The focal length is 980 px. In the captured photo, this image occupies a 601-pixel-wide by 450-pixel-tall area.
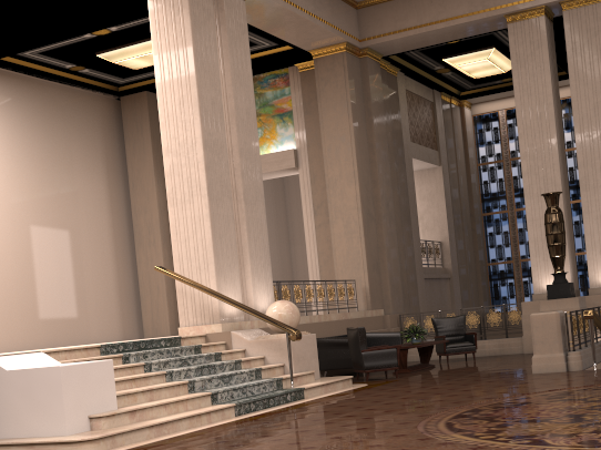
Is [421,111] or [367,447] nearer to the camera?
[367,447]

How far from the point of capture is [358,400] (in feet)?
37.8

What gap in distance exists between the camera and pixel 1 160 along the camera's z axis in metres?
18.5

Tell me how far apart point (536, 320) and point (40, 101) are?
11353mm

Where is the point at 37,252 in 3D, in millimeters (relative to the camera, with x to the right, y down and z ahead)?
(-5151, 533, 19027)

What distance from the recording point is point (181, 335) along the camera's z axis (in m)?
14.2

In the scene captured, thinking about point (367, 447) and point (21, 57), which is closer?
point (367, 447)

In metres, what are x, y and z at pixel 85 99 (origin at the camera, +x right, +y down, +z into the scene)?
(-4.59, -2.67, 21.16)

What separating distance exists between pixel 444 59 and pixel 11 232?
33.1ft

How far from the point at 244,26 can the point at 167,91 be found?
82.8 inches

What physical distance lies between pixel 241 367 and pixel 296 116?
8927 millimetres

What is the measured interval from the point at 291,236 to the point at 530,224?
11441mm

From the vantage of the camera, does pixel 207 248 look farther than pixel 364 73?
No

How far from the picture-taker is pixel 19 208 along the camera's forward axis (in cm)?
1877

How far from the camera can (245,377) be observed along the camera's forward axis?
12.4 metres

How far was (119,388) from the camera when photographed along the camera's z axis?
1054cm

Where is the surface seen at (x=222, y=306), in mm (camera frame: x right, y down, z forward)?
(-1130, 1179, 14046)

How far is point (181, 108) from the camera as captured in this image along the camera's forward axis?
1438 centimetres

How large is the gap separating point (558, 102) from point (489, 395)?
9647 millimetres

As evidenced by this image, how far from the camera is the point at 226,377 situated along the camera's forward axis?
39.5 feet

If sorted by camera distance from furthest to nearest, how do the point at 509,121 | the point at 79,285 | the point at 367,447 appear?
the point at 509,121 → the point at 79,285 → the point at 367,447

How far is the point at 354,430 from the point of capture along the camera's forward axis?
8.51 meters

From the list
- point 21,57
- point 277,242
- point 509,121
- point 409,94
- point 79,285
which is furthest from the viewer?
point 277,242
